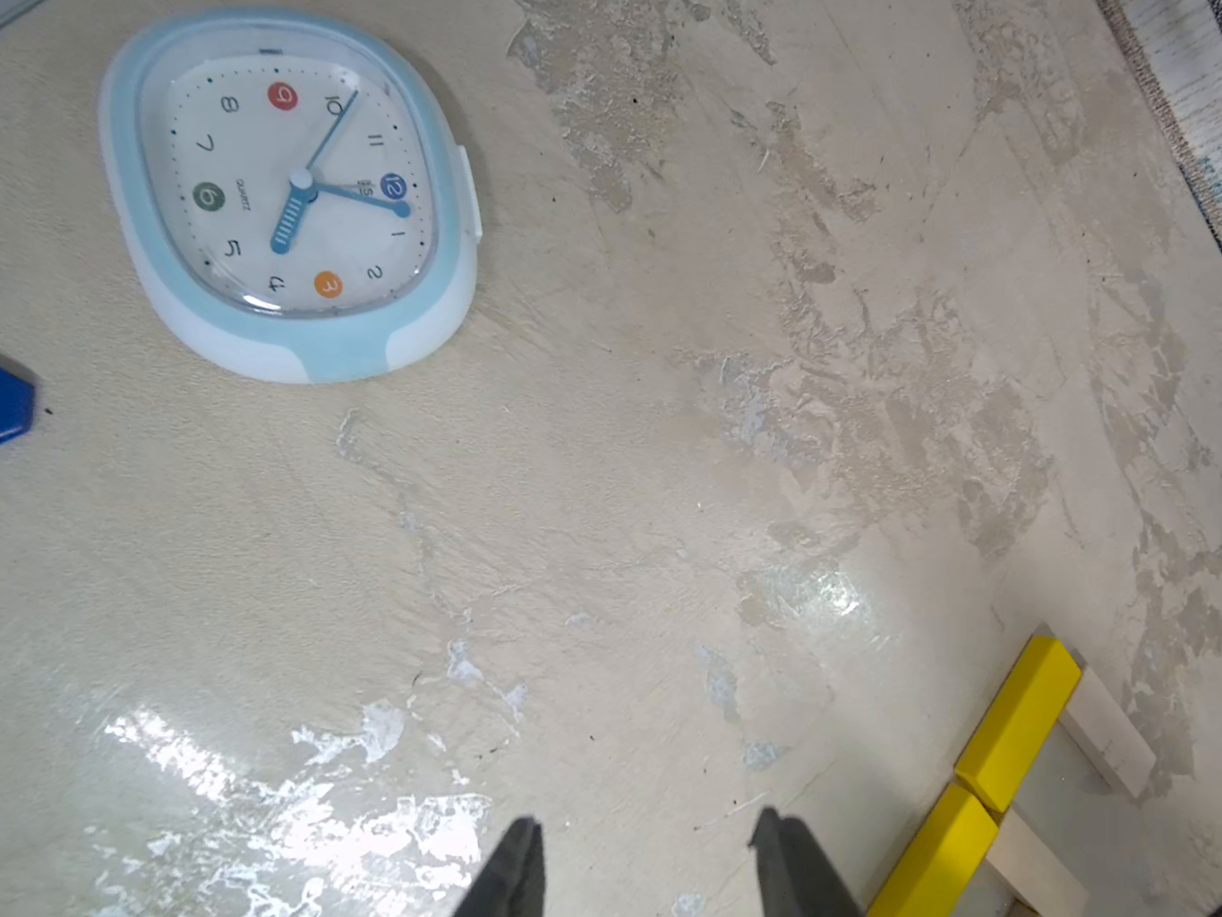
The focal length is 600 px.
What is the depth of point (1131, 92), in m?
0.390
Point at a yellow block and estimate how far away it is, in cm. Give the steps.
Location: (915, 902)
Edge pixels: (898, 861), (959, 897)
Apparent span = sqrt((959 - 898)**2 + (897 - 861)**2) = 71 px
Actual span ~ 3.6 cm
Distance = focal length * actual span / apparent span = 600 * 3.6 / 71 = 30.4 cm
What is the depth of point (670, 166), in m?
0.265
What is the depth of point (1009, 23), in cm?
34.6
